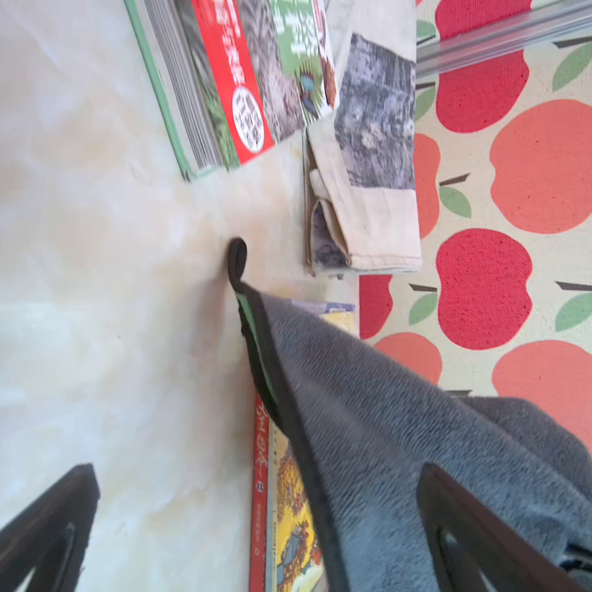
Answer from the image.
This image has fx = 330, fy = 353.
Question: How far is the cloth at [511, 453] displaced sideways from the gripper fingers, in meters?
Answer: right 0.118

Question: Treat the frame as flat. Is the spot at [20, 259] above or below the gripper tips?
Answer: above

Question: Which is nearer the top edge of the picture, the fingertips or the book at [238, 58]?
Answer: the book at [238, 58]

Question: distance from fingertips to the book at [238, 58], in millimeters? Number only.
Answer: 214

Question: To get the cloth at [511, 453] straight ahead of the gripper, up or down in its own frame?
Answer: down

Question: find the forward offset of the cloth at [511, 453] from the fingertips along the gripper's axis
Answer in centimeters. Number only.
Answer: 4.3

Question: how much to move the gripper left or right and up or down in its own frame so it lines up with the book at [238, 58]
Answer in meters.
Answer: left 0.011, then up 0.116

